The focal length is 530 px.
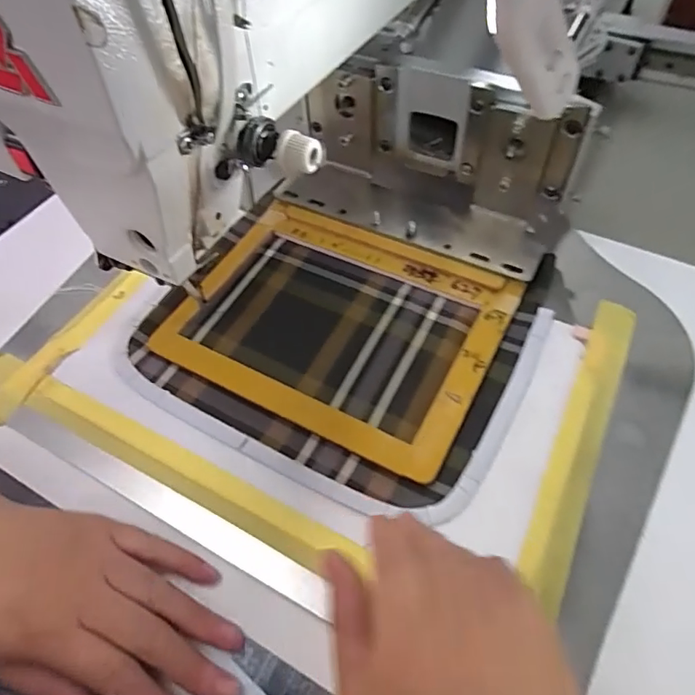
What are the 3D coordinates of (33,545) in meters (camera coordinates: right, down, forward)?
(-0.153, 0.096, 0.260)

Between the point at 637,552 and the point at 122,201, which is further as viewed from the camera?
the point at 637,552

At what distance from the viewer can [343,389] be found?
1.143 ft

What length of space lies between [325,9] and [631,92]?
0.368 meters

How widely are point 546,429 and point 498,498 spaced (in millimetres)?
57

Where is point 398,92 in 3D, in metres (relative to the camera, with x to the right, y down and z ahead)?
(0.037, -0.189, 0.389)

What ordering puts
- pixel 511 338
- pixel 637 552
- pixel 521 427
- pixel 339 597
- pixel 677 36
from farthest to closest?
pixel 677 36
pixel 511 338
pixel 521 427
pixel 637 552
pixel 339 597

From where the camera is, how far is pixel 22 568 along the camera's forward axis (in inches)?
9.87

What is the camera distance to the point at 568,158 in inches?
14.07

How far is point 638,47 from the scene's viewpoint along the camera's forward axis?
47.5cm

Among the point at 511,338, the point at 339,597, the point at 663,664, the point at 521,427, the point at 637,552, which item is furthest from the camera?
the point at 511,338

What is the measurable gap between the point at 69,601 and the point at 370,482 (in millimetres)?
160

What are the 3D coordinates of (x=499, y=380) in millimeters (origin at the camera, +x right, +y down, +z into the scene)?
(98, 21, 348)

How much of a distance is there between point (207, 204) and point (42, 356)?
0.181m

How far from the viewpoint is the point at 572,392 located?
0.344 m

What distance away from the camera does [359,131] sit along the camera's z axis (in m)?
0.428

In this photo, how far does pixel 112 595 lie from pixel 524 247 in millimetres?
360

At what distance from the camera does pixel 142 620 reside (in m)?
0.253

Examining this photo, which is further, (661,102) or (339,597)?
(661,102)

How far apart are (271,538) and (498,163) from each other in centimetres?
29.9

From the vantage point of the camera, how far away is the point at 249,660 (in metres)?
0.263

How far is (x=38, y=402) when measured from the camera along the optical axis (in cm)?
34.9

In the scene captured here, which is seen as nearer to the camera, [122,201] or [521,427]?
[122,201]
